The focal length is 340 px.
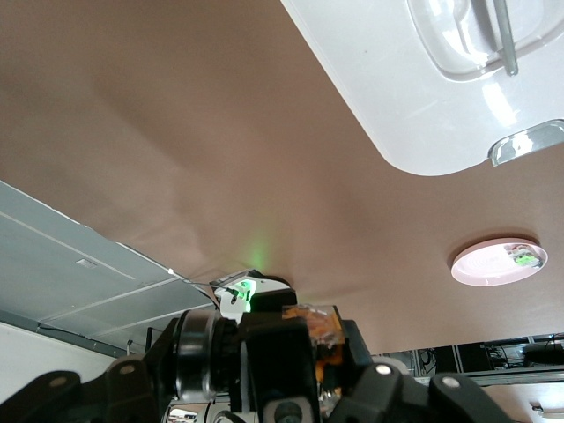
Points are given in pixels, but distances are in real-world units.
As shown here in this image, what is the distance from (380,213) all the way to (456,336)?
0.724 meters

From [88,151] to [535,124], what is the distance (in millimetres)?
600

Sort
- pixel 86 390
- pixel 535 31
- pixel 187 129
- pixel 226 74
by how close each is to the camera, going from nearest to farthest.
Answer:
pixel 86 390
pixel 535 31
pixel 226 74
pixel 187 129

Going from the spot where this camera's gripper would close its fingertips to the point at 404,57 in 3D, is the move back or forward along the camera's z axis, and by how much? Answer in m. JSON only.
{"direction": "forward", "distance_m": 0.093}

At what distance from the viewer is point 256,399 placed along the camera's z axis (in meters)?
0.116

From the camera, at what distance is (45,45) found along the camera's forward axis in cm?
42.1

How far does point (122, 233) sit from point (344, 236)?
1.577 ft

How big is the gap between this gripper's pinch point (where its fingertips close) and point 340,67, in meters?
0.211

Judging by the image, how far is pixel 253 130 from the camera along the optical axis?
1.654 ft

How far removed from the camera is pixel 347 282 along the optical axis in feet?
2.816

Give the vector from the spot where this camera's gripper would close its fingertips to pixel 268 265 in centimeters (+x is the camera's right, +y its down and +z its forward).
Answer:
(-2.9, 5.8, 65.3)

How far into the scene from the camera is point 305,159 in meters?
0.542

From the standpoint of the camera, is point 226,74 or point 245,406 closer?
point 245,406

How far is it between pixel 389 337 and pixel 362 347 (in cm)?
113.2

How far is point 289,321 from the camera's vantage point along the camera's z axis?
12.6 cm

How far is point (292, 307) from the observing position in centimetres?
15.0

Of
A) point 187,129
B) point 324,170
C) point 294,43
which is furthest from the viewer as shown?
point 324,170

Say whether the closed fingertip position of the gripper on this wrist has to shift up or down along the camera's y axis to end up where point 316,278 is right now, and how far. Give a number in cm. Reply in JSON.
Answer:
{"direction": "down", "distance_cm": 9.6}

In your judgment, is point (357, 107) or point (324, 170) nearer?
point (357, 107)

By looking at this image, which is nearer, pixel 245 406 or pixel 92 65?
pixel 245 406

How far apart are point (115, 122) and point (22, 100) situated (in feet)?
0.421

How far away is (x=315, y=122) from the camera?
1.592 ft

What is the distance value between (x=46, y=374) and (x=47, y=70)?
483 mm

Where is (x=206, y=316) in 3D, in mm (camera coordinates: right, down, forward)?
(-32, 41, 138)

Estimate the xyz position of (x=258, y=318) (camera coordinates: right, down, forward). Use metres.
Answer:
(-0.011, 0.042, 0.139)

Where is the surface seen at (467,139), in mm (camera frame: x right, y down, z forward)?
(166, -69, 308)

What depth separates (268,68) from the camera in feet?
1.395
